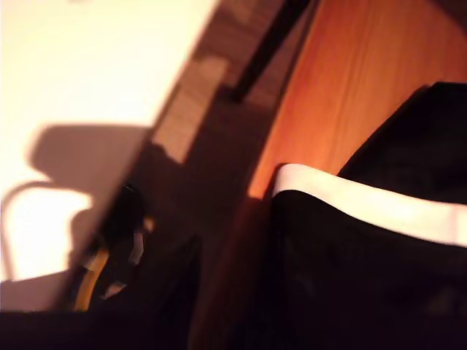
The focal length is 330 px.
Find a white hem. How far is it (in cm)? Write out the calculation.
Location: (365, 200)
Opposite edges: (368, 222), (377, 188)
Size in the image = √((377 - 368)² + (222 - 188)²) = 35 px
True size ≈ 2.6 cm
Distance from the camera = focal length × true size / size in the image = 330 × 2.6 / 35 = 24.5 cm
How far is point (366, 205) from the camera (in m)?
0.229
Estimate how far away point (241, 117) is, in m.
0.238
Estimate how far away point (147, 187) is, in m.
0.208
